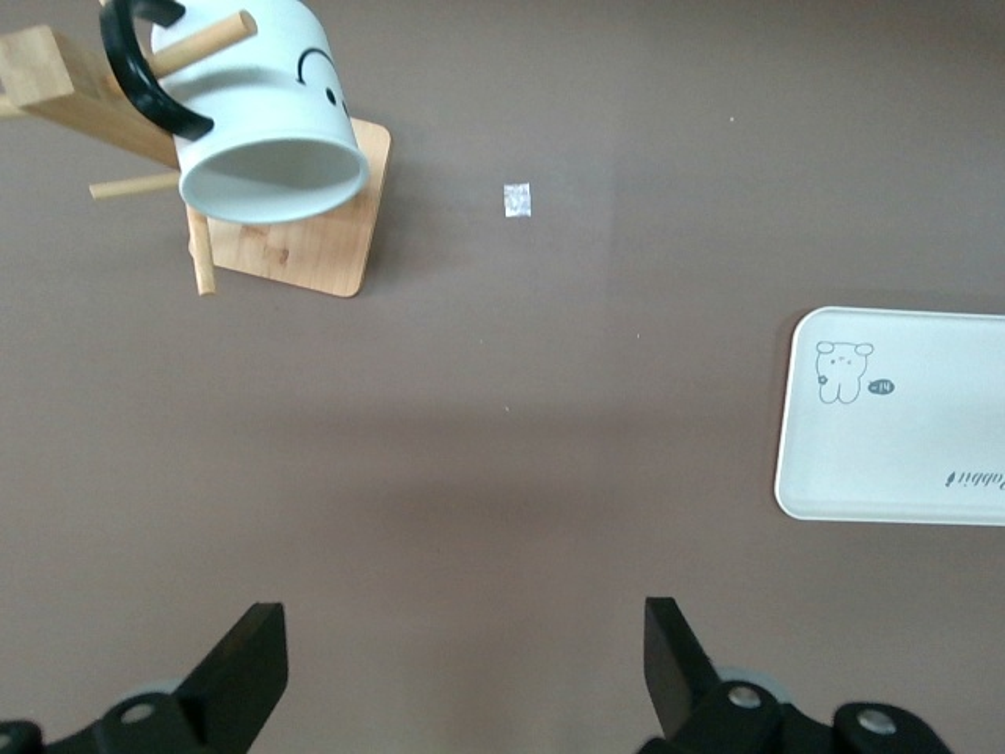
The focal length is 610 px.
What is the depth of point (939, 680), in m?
0.670
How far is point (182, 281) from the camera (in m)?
0.571
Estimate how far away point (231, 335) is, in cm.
58.0
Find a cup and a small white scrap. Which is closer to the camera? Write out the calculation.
Cup: at (256, 113), depth ≈ 27.9 cm
Small white scrap: at (514, 192), depth ≈ 57.0 cm
Compare the depths: 27.9 < 57.0
Closer: cup
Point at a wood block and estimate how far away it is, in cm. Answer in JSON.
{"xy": [319, 252], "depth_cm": 56.5}
